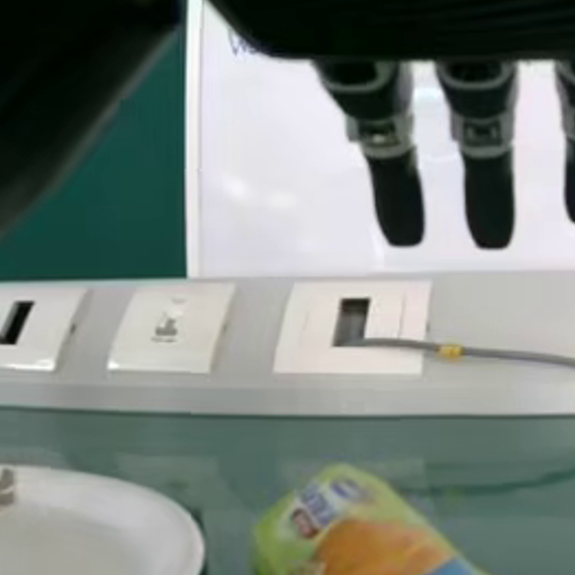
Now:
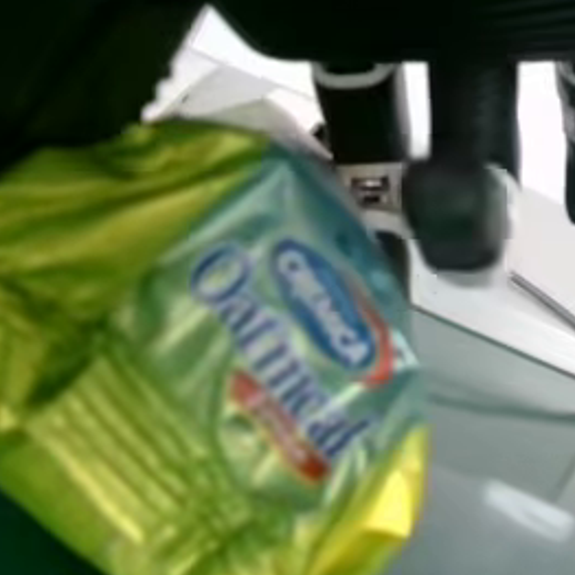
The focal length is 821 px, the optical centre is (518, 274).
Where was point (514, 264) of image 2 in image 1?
[551, 344]
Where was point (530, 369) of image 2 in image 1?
out of view
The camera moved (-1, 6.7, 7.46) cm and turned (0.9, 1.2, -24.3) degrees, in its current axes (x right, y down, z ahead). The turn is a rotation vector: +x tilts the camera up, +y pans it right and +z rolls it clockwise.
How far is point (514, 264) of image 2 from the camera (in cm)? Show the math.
Match in image 1: (551, 344)
Lens distortion: small
With the camera's turn undone = (551, 344) rotated by (-0.9, -1.2, 24.3) degrees = (500, 360)
Parallax in y = 360 - 264 = 96 px
Pixels from centre = 360 - 274 = 86 px
Depth = (focal length × move down - pixels from centre × move ahead) / parallax = (821 × 6.7 - 86 × 7.46) / 96 = (5500.7 - 641.56) / 96 = 4859.14 / 96 = 50.6 cm
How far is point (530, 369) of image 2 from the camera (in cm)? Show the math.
Match in image 1: out of view, so can't triangulate
Depth ≈ 45.3 cm
